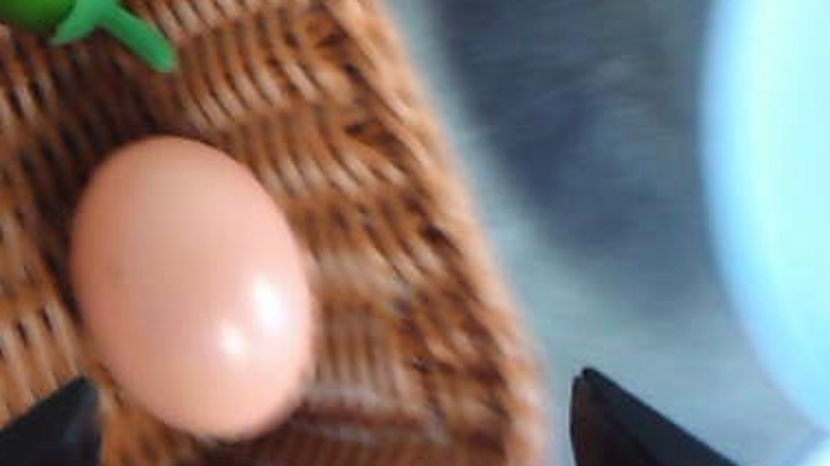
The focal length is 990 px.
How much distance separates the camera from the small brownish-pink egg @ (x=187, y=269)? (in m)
Approximately 0.19 m
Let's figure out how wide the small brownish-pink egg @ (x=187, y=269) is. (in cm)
Approximately 4 cm
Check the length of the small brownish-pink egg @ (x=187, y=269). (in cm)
Approximately 6 cm
